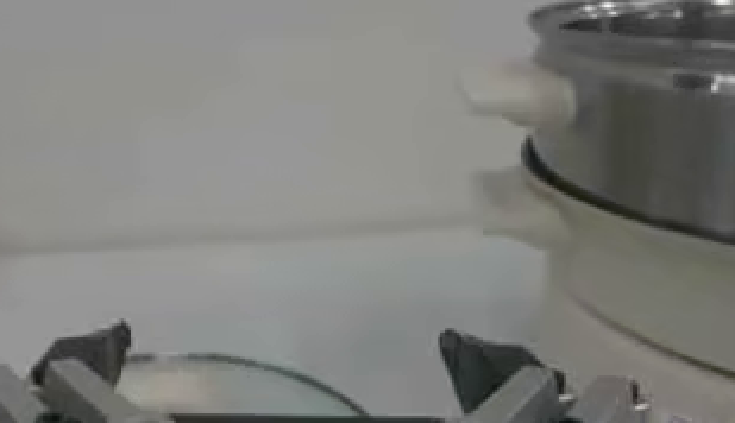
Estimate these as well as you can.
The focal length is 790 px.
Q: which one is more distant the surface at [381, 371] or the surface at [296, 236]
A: surface at [296, 236]
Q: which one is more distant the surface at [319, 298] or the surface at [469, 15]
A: surface at [469, 15]
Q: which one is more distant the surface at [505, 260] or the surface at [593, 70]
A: surface at [505, 260]
